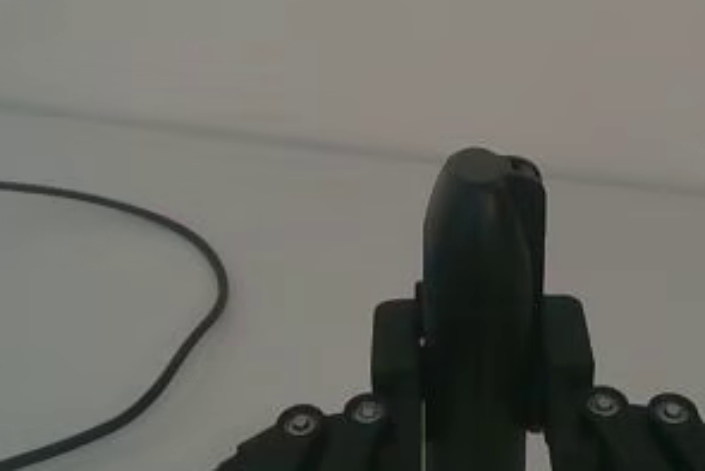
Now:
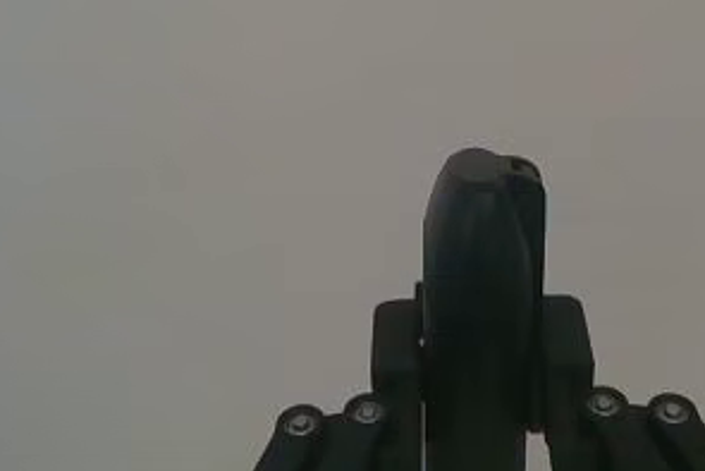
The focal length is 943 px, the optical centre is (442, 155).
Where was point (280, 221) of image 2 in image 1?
out of view
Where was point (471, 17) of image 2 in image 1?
out of view
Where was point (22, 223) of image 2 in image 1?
out of view
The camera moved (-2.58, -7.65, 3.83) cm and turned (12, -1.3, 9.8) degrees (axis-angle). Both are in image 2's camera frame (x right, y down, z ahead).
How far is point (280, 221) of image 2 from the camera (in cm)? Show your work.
Match in image 1: out of view, so can't triangulate
Depth by eye ~ 51.0 cm
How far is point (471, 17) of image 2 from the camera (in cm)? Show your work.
Match in image 1: out of view, so can't triangulate
Depth by eye ~ 45.1 cm
